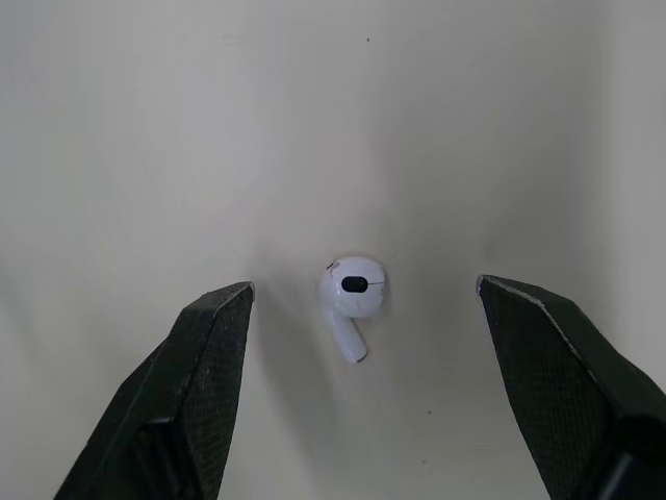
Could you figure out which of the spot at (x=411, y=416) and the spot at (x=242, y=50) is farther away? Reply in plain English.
The farther one is the spot at (x=411, y=416).

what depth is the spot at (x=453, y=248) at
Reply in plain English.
It's roughly 0.102 metres from the lens.

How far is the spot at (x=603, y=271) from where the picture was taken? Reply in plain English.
It's 0.102 metres away.

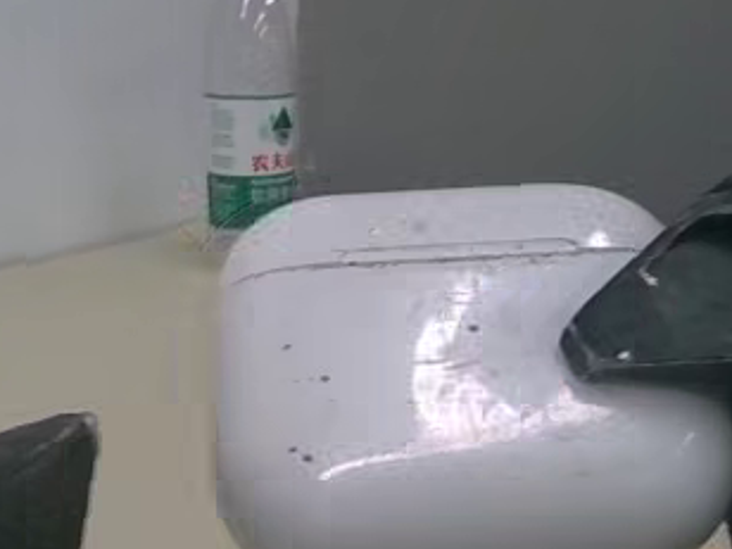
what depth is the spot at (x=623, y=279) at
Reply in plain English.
It's roughly 0.094 metres from the lens.

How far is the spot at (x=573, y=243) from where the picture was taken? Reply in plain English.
It's 0.103 metres away.

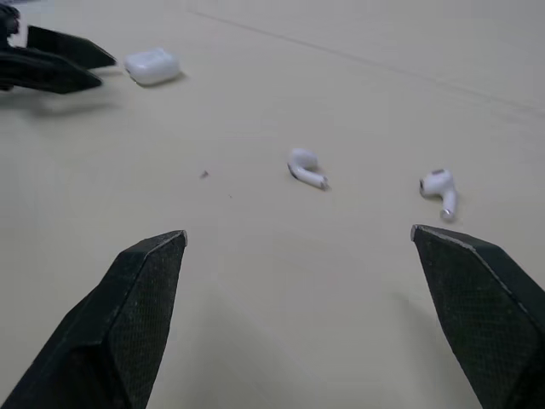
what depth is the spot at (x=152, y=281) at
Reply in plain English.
It's roughly 0.074 metres from the lens.

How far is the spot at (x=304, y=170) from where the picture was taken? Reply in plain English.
It's 0.196 metres away.

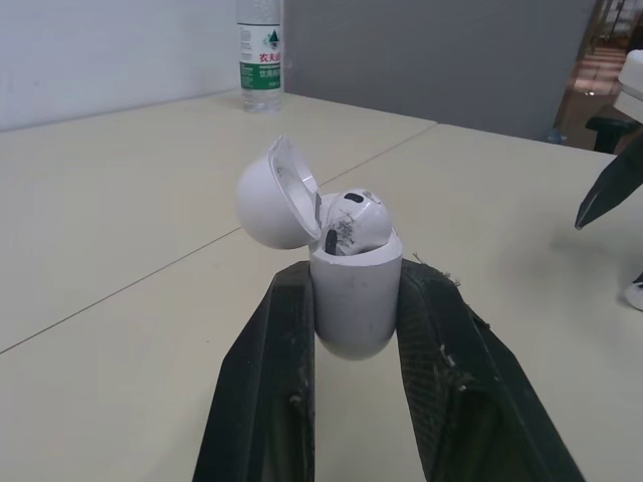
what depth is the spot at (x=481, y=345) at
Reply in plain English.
It's roughly 0.064 metres from the lens.

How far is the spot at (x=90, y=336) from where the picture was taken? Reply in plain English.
It's 0.203 metres away.

